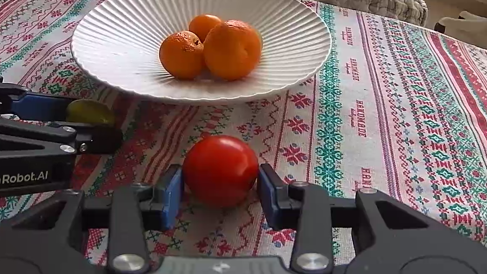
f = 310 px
### which way does the green fruit located at (91, 112) need to move to get to the mandarin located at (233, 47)? left or right?
right

### right or left: where does the green fruit located at (91, 112) have to go to get to the red tomato located at (221, 166)?
right

### Does the white ribbed plate located at (116, 42) need moving right or left to be centred horizontally in the frame?
right

